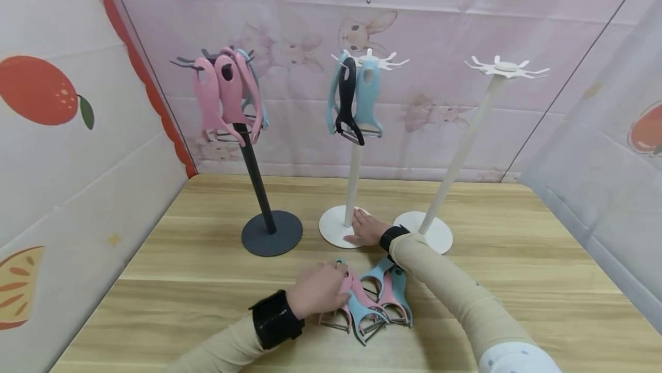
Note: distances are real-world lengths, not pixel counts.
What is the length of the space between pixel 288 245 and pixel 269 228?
60mm

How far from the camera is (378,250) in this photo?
1.807 feet

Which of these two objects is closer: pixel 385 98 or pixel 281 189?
pixel 385 98

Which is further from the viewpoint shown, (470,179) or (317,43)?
(470,179)

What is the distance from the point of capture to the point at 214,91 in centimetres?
29.3

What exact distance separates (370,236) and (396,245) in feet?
0.271

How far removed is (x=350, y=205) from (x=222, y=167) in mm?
415

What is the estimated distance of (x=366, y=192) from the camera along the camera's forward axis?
704 mm

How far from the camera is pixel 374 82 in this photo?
0.306 m

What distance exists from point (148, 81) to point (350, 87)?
1.600ft

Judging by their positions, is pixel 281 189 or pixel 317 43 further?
pixel 281 189

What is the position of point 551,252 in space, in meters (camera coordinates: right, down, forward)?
(0.485, 0.162, 0.557)

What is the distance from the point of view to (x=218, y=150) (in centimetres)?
69.0

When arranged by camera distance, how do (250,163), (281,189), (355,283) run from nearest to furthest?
(250,163), (355,283), (281,189)

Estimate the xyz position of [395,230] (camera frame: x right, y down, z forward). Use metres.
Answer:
(0.116, 0.093, 0.475)

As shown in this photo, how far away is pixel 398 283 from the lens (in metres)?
0.480

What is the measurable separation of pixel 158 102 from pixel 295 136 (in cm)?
32.1

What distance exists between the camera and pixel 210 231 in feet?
1.886

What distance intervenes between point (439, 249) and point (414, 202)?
16.6 cm

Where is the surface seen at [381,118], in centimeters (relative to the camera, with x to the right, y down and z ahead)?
(11.9, -19.5, 63.7)

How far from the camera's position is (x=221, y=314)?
0.443 m

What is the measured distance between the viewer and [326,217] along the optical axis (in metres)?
0.608

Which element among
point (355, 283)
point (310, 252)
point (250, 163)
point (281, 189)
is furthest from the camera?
point (281, 189)
